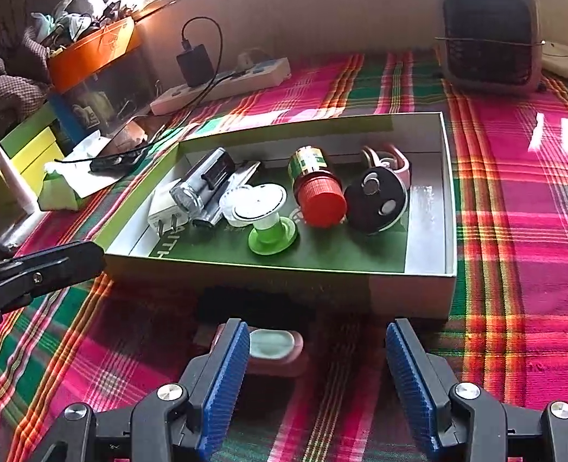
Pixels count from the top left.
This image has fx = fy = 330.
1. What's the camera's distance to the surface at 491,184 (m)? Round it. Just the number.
0.20
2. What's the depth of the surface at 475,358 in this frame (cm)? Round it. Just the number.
12
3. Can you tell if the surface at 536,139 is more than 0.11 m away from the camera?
yep
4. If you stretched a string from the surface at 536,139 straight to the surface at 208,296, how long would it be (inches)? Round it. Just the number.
11
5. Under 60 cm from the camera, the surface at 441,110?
yep
